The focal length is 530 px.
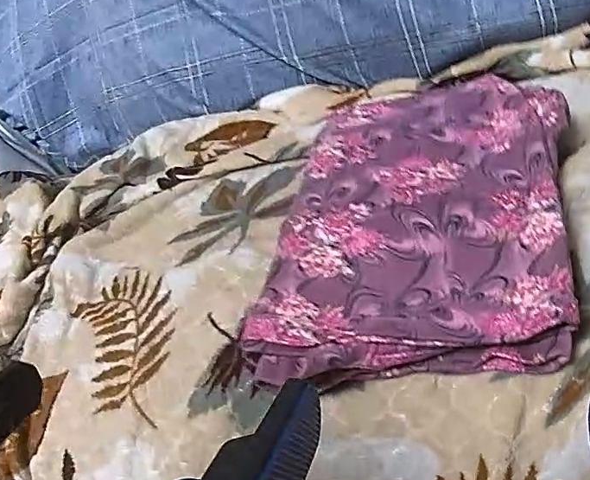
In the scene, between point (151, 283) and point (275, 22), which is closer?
point (151, 283)

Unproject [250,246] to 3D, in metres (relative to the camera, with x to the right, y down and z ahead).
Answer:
(-0.041, 0.006, 0.486)

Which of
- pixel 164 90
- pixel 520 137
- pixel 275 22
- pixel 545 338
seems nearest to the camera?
pixel 545 338

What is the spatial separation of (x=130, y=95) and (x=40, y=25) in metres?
0.22

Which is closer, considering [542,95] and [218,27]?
[542,95]

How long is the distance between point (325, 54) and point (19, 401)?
0.56 m

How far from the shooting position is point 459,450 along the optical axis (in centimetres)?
29.9

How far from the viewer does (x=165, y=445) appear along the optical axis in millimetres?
391

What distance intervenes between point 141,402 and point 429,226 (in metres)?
0.28

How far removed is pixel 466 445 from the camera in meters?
0.30

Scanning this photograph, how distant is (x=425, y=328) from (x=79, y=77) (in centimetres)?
66.9

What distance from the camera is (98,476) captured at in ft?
1.32

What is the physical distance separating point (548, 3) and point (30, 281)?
68.4cm

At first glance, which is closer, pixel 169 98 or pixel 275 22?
pixel 275 22

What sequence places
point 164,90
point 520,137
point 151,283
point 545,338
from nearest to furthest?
1. point 545,338
2. point 520,137
3. point 151,283
4. point 164,90

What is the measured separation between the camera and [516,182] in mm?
355

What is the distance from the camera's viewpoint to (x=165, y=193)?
2.043ft

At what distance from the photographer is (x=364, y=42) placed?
1.982 ft

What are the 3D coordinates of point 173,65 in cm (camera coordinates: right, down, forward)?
(-17.8, -23.4, 69.6)

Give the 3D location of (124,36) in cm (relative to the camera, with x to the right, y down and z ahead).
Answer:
(-26.0, -28.2, 70.2)

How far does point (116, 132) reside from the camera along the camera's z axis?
76.2 centimetres

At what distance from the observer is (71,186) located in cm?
69.3

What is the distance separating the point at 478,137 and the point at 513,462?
0.842 ft
